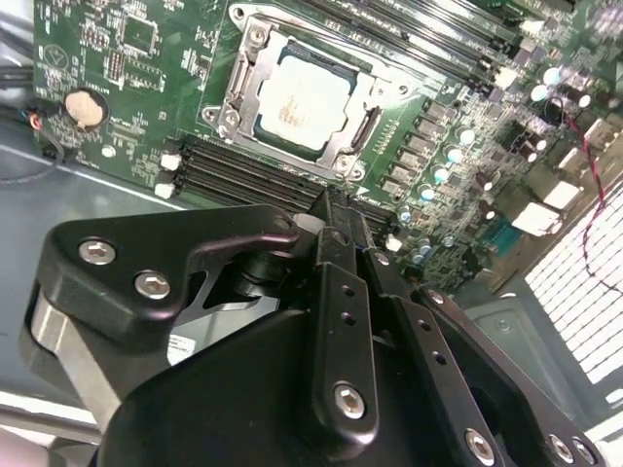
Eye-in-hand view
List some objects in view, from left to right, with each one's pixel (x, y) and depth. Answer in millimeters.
1. red wire: [34, 120], 204 mm
2. black cable: [60, 157], 221 mm
3. green computer motherboard: [461, 121], 220 mm
4. red wire: [603, 204], 199 mm

